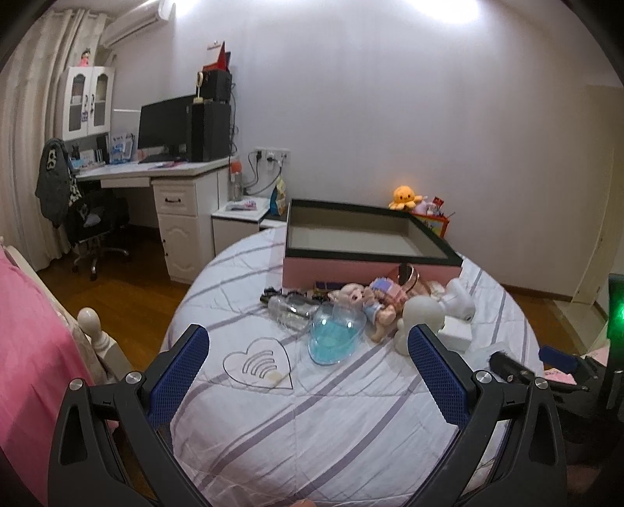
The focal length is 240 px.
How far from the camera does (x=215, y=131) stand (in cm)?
122.2

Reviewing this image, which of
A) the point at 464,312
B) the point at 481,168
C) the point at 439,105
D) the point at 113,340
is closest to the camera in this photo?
the point at 464,312

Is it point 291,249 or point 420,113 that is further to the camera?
point 420,113

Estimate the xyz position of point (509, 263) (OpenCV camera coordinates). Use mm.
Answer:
(1750, 59, 1525)

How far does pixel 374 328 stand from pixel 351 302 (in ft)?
0.137

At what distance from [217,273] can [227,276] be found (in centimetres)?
1.8

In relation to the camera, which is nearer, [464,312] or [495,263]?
[464,312]

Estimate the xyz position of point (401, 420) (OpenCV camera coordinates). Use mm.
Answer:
(83, 142, 161)

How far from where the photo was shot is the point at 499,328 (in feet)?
0.867

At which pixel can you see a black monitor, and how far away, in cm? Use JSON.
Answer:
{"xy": [163, 125], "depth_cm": 128.8}

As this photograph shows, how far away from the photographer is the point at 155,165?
1203 millimetres

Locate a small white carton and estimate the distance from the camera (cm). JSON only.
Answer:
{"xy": [455, 331], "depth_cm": 24.2}

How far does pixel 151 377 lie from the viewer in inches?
2.44

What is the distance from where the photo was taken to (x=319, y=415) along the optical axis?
168 mm

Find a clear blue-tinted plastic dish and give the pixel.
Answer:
(335, 335)

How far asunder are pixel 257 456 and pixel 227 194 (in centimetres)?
153.1

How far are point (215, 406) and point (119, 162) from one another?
232.3 cm

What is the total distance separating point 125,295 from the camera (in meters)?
1.210

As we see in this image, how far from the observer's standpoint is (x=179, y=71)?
1231mm

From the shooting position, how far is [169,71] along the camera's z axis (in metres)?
1.225
